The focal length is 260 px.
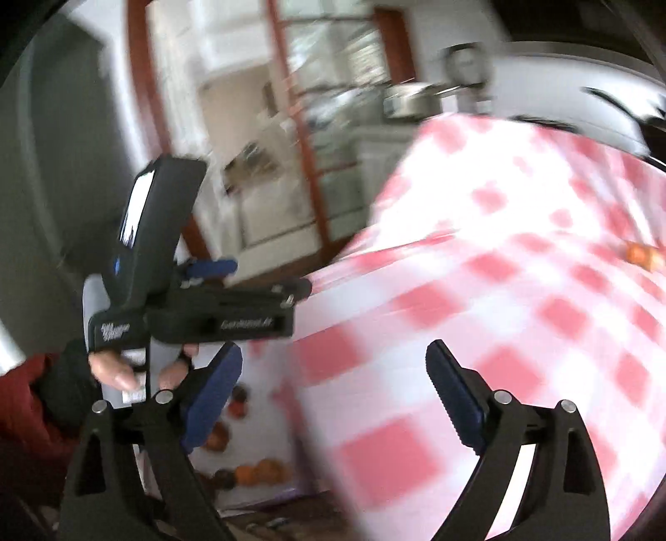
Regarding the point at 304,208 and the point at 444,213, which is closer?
the point at 444,213

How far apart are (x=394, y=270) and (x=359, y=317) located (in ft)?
0.289

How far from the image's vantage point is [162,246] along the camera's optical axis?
123 mm

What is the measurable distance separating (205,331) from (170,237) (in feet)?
0.196

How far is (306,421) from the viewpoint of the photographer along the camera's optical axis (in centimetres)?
17.8

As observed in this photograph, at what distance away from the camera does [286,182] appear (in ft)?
8.645

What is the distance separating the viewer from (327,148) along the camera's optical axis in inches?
56.81

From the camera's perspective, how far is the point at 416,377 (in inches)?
7.53

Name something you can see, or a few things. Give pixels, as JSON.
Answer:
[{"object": "orange fruit", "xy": [641, 254]}]

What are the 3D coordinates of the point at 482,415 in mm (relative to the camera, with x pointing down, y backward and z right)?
(44, -62, 47)

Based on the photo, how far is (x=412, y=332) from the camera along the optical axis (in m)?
0.231

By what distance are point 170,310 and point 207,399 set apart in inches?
2.87

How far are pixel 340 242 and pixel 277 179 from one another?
1.418 metres

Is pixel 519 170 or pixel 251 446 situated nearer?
pixel 519 170

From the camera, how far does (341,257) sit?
0.361m

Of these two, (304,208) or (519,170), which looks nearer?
(519,170)

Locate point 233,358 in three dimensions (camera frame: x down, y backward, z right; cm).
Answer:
(3.6, -10.0, -4.3)

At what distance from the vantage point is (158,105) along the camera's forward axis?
2.834 feet
